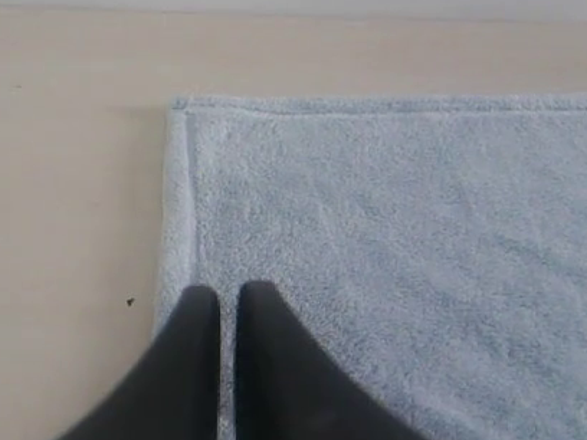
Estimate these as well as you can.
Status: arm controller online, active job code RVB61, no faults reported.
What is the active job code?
RVB61
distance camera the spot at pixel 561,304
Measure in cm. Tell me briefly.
About 37.7 cm.
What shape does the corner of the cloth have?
It is roughly a right angle, with straight edges on both sides.
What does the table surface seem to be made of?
It looks like pale wood or a wood-look material.
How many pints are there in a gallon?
8 pints
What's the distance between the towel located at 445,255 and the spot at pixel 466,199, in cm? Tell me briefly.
5.8 cm
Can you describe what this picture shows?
A light blue-grey cloth lies flat on a pale surface, with two dark gripper fingers reaching in from the bottom edge.
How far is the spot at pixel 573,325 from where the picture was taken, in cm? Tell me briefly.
About 36.6 cm.
